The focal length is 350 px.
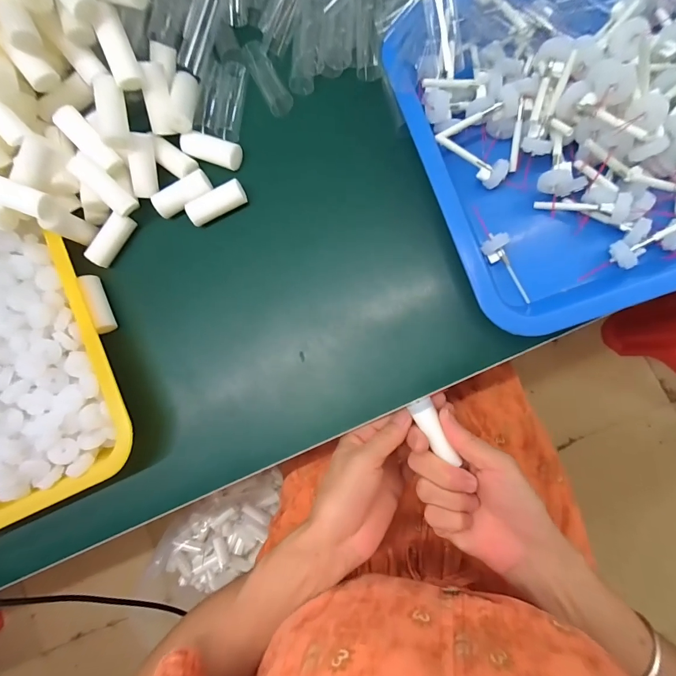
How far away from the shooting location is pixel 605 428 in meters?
0.984

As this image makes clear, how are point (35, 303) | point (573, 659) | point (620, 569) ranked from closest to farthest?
point (573, 659), point (35, 303), point (620, 569)

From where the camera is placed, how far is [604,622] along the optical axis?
251 mm

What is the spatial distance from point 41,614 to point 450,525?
5.015 ft

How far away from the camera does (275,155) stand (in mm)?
347

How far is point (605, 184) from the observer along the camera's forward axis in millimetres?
247

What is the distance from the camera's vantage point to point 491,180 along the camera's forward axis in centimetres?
26.5

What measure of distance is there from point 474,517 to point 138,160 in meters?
0.396

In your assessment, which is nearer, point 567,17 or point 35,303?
point 567,17

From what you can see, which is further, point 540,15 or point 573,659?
point 540,15

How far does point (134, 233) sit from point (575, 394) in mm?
1149

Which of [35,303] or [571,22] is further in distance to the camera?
[35,303]

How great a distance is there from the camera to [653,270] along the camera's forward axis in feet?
0.807

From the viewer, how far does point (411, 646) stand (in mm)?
204

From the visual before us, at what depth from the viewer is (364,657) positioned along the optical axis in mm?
201

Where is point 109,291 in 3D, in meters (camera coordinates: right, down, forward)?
(-0.212, -0.043, 0.328)

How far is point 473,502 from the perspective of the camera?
0.270 m

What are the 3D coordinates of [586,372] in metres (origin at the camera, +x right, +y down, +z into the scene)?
(0.707, 0.099, 1.003)

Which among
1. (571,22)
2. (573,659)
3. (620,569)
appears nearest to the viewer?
(573,659)

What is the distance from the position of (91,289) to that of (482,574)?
42.4 cm

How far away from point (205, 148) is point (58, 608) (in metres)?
1.542

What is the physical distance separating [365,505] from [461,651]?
3.72 inches

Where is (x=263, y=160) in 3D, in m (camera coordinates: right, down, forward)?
(-0.072, -0.173, 0.344)
